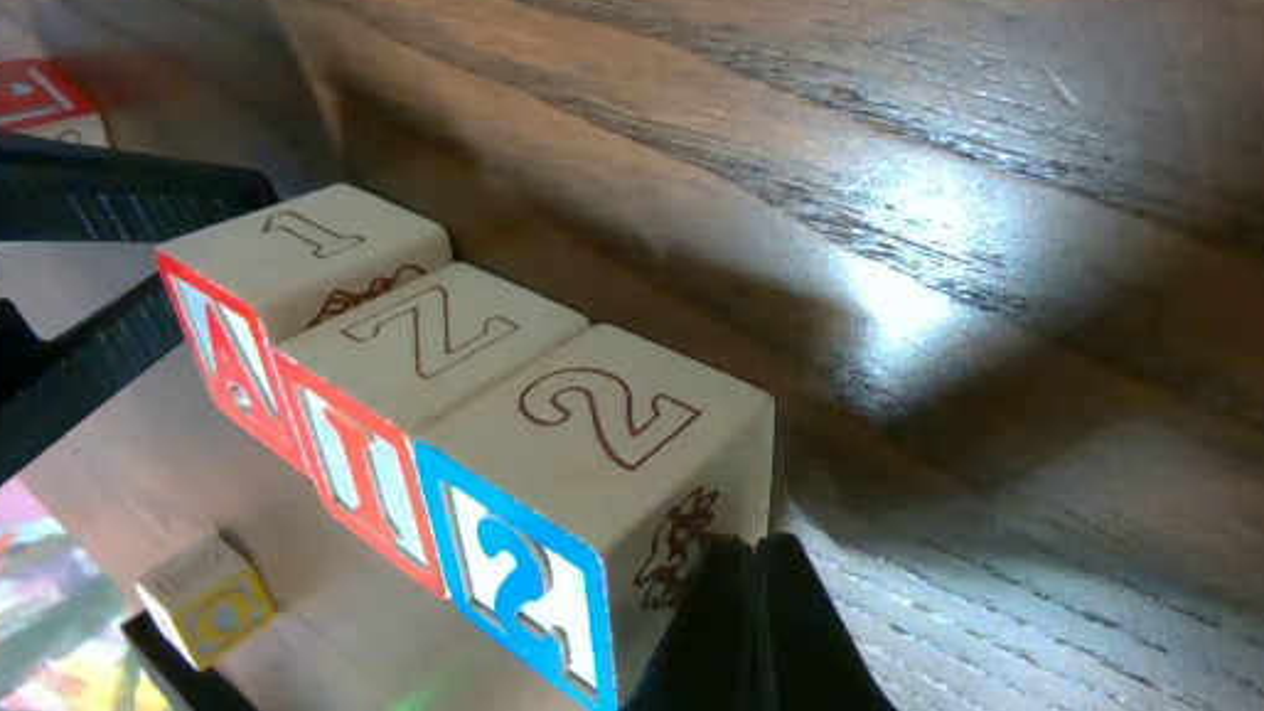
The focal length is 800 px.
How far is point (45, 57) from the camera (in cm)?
19.3
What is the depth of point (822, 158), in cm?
7.6
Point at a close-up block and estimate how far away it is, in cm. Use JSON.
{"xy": [271, 271], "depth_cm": 10.7}
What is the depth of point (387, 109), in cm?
11.6
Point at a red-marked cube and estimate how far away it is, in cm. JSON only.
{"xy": [382, 370], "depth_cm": 9.6}
